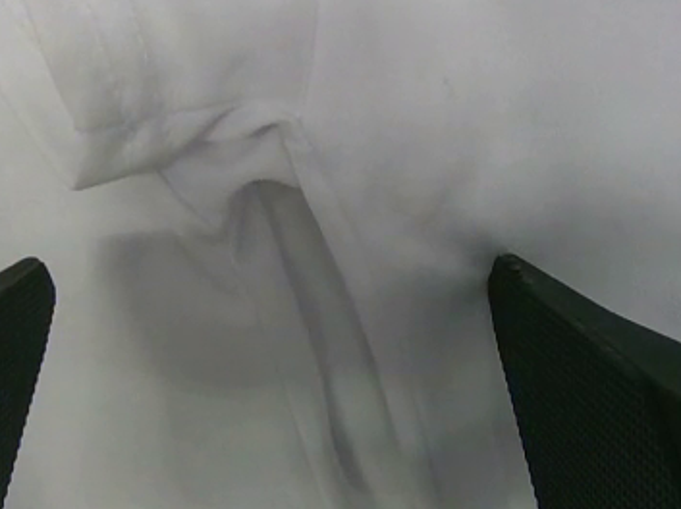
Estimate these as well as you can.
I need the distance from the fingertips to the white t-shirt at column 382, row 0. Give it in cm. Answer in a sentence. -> The white t-shirt at column 382, row 0 is 5.9 cm away.
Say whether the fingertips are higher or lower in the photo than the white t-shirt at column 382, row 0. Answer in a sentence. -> The fingertips are lower in the photo.
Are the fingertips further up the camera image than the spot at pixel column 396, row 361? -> Yes.
